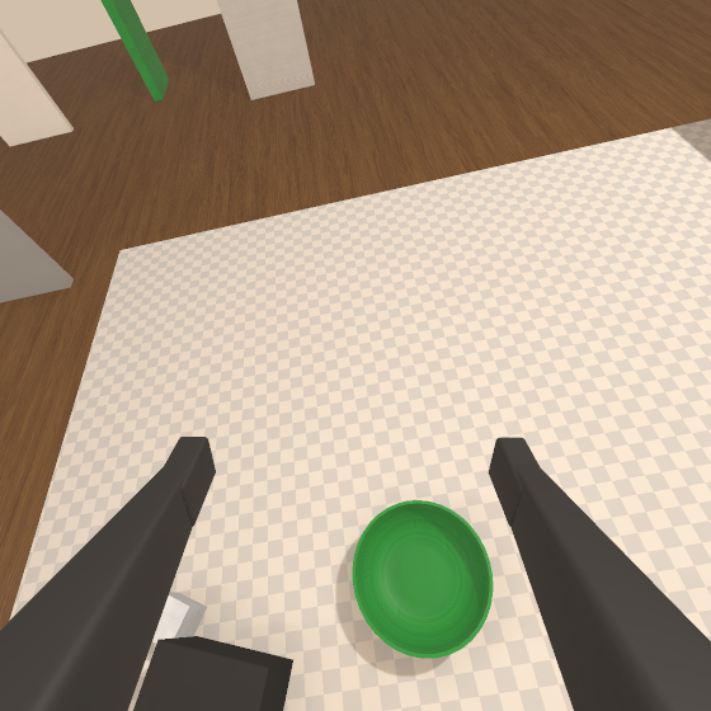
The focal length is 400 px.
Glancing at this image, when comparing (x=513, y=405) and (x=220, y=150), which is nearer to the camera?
(x=513, y=405)

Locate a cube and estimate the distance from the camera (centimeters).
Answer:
(179, 617), 36.2 centimeters

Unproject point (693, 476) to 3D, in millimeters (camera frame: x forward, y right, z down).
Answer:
(391, 333, 119)

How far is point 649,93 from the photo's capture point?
1.82 metres

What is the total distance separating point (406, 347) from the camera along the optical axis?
0.53 m

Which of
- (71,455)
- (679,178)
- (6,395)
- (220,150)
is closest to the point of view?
(71,455)

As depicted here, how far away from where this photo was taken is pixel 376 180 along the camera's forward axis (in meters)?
1.79

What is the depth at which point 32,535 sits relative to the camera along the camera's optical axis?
1.13 meters

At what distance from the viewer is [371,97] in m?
2.22

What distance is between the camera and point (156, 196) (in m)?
2.00

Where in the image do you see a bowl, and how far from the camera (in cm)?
(422, 579), 37.6 cm

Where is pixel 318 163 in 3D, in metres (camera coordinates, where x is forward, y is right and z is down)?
(1.939, -0.183, -0.939)

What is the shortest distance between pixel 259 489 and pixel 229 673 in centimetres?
17.3

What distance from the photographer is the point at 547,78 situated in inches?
80.16

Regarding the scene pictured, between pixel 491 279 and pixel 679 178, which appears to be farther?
pixel 679 178

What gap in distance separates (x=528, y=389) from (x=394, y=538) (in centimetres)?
23.0

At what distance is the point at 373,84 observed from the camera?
2296 millimetres

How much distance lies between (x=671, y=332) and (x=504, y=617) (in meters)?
0.38

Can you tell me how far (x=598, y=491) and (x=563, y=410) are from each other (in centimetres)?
9.0
